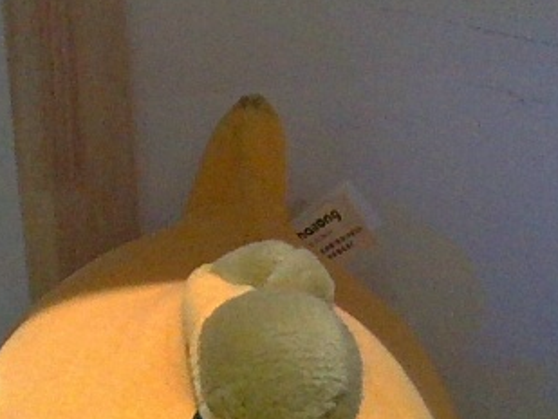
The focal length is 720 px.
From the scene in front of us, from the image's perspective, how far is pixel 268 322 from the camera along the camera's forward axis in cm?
8.2

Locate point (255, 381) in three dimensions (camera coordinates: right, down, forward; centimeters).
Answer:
(-0.3, 1.9, 7.8)

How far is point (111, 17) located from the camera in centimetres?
33.7

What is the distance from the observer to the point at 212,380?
0.081m

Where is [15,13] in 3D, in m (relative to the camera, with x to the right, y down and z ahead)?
(-0.110, -0.082, 0.289)

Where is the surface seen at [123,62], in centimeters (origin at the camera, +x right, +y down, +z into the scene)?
(-7.6, -7.2, 34.6)

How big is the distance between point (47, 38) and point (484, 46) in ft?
0.585

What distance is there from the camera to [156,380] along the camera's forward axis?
0.397 ft

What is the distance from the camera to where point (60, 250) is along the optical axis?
0.300m

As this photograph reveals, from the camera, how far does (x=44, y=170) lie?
0.969ft

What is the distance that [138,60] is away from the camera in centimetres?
35.0

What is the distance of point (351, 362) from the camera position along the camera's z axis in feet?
0.266

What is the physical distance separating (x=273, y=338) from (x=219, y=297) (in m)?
0.019

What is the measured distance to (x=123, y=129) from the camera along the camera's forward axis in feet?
1.132
